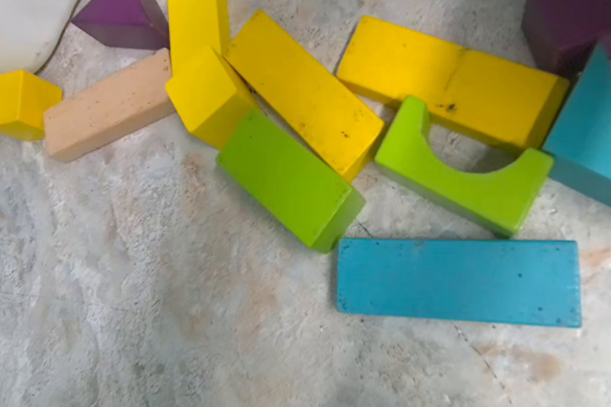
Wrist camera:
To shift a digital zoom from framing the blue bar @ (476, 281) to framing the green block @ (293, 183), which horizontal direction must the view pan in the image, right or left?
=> left
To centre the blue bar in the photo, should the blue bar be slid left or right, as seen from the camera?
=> left
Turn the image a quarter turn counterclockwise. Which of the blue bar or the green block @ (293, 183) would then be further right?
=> the blue bar
